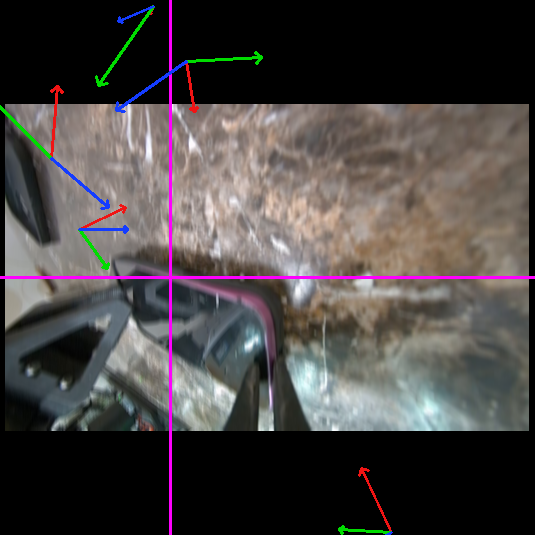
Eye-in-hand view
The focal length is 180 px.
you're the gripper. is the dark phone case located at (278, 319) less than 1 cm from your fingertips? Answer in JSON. {"estimate": false}
